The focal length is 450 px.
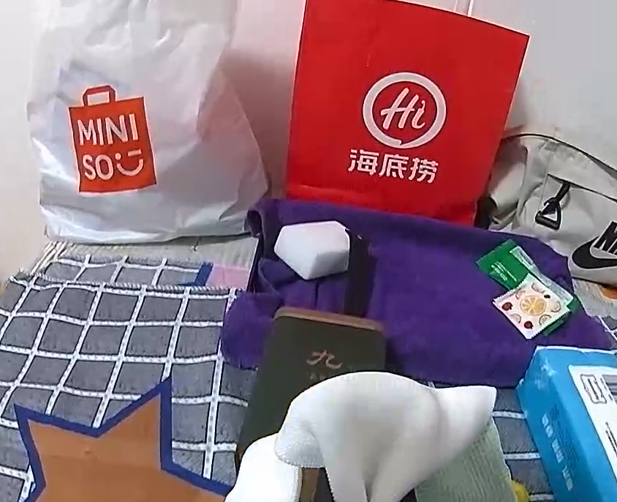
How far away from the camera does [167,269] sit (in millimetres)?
432

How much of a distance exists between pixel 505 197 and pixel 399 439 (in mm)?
488

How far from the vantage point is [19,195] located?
613mm

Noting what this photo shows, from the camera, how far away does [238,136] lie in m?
0.449

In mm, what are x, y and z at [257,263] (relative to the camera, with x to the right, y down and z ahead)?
(-45, 10, 404)

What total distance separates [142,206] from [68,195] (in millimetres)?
89

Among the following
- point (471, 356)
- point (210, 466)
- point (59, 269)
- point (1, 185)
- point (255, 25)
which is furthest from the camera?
point (1, 185)

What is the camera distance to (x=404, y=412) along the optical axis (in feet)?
0.335

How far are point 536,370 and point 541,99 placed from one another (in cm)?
41.9

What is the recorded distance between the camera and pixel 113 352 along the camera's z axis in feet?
1.118

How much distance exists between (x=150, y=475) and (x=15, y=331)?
0.202 m

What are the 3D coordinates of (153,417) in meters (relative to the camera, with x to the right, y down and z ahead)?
(-0.114, 0.112, 0.292)

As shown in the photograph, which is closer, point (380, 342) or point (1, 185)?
point (380, 342)

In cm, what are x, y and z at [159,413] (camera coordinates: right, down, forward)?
(-11.0, 11.0, 29.5)

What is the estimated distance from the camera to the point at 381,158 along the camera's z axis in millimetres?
482

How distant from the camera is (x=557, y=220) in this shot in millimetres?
492

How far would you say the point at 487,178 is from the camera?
1.611ft

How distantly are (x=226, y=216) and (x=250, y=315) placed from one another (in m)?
0.164

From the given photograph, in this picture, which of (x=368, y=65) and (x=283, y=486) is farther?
(x=368, y=65)

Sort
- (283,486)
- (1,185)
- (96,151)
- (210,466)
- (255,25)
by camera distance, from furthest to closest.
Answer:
(1,185) > (255,25) > (96,151) > (210,466) > (283,486)

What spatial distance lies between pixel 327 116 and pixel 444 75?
5.05 inches

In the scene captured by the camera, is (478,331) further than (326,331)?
Yes

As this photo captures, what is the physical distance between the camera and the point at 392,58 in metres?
0.422
